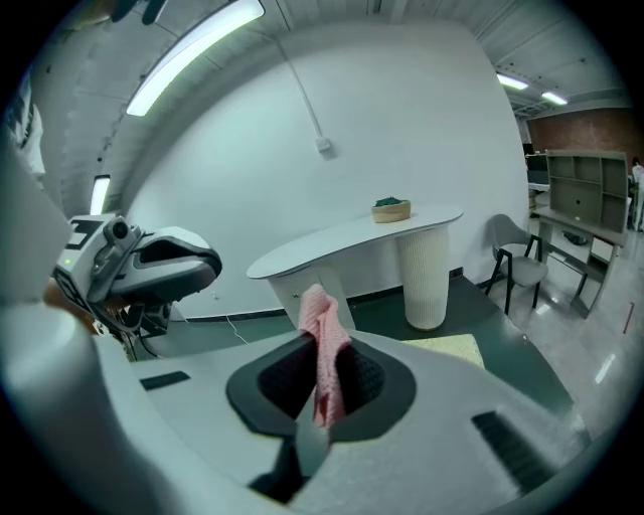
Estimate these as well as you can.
**Question:** Give the depth of the point at [407, 157] relative to the camera. A rough figure will do.
**Answer:** That's 0.89 metres.

**Question:** Using depth, how far is the point at [446, 162] from the point at [386, 324]? A rough figure will do.
**Answer:** That's roughly 1.32 metres.

**Question:** Given 0.3 metres, is the seat near [449, 347] nearer the camera than that? If something is missing from the image, reply "n/a".
**Answer:** Nope

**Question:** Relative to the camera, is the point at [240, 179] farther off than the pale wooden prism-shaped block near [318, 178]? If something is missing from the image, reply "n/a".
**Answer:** n/a

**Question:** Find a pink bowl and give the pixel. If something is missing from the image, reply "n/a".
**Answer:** n/a

